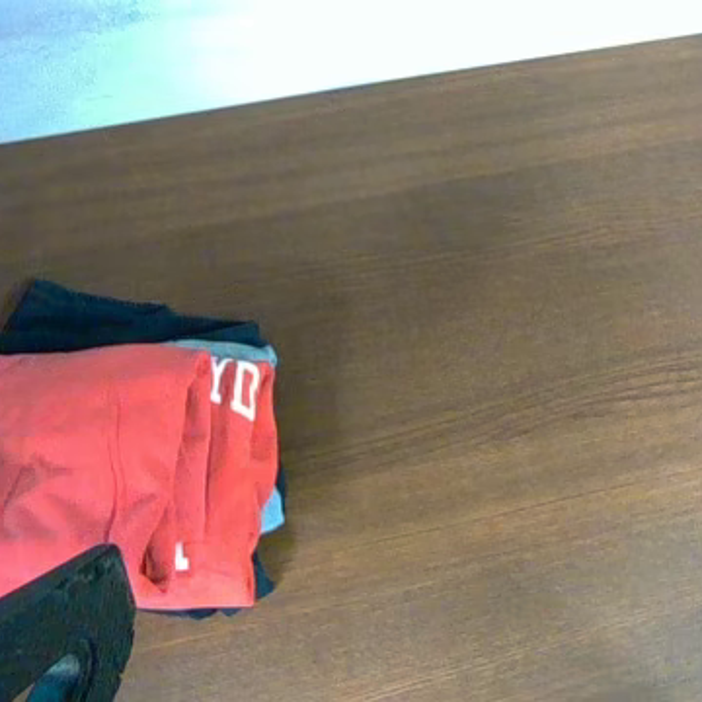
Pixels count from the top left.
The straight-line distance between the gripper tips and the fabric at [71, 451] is 402 millimeters.
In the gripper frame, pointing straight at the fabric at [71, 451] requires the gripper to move down.
